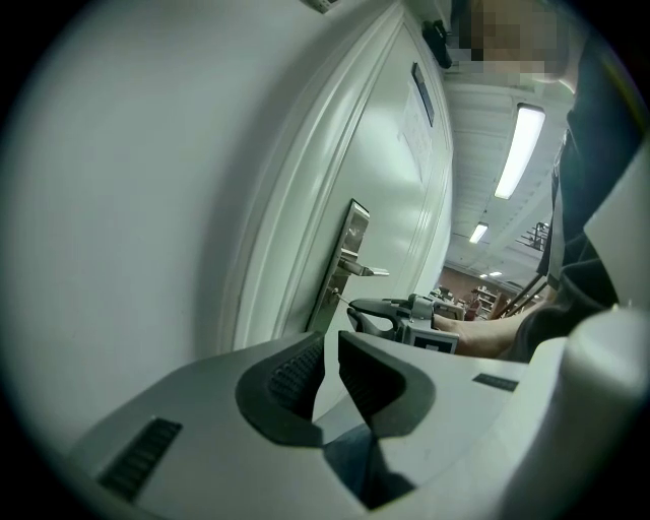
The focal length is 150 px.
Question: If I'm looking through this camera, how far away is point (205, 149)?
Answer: It's about 0.105 m away.

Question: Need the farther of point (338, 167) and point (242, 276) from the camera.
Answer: Point (338, 167), by depth.

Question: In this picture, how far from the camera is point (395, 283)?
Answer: It's about 0.689 m away.

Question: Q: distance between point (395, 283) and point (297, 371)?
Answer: Straight line: 0.710 m.

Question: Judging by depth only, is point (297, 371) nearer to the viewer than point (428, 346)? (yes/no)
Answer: yes

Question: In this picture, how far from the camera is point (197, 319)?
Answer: I'd estimate 0.149 m.

